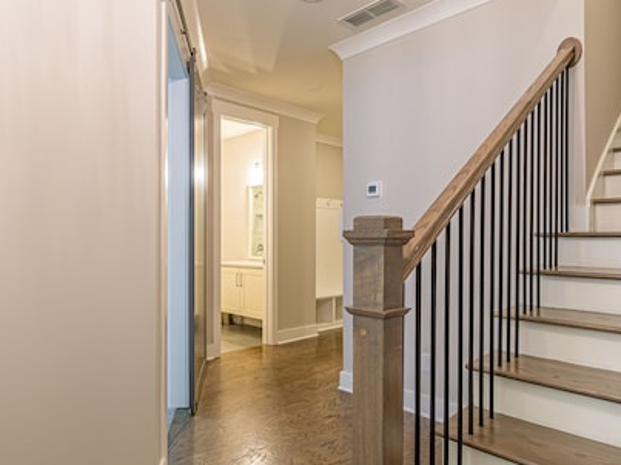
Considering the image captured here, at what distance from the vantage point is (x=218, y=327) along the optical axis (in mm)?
4117

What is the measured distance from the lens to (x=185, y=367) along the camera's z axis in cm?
279

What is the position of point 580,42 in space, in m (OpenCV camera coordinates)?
(1.39, -1.01, 2.55)

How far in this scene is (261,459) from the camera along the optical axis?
2.22 m

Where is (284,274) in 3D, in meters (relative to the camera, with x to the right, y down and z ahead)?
(-0.33, 0.48, 4.80)

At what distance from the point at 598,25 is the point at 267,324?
358cm

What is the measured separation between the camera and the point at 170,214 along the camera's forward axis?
9.57ft

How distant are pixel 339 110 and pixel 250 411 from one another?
357 centimetres

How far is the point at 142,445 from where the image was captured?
5.53 ft

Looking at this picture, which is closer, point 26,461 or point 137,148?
point 26,461

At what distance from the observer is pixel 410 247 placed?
4.12 feet

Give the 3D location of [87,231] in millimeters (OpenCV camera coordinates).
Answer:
(-872, -3, 1533)

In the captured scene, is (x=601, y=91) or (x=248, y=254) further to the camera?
(x=248, y=254)

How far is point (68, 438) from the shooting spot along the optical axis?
4.76ft

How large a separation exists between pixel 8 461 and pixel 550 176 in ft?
9.05

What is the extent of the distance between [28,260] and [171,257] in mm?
1559

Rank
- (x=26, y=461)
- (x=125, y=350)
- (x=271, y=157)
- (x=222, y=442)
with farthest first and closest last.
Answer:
1. (x=271, y=157)
2. (x=222, y=442)
3. (x=125, y=350)
4. (x=26, y=461)

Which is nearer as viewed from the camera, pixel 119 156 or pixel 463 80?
pixel 119 156

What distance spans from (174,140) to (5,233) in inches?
68.7

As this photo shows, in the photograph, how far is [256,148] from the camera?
5.87 meters

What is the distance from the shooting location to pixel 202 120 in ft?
10.7

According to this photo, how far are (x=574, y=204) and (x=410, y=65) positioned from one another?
1348mm

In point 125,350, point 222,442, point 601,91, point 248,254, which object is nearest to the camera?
point 125,350
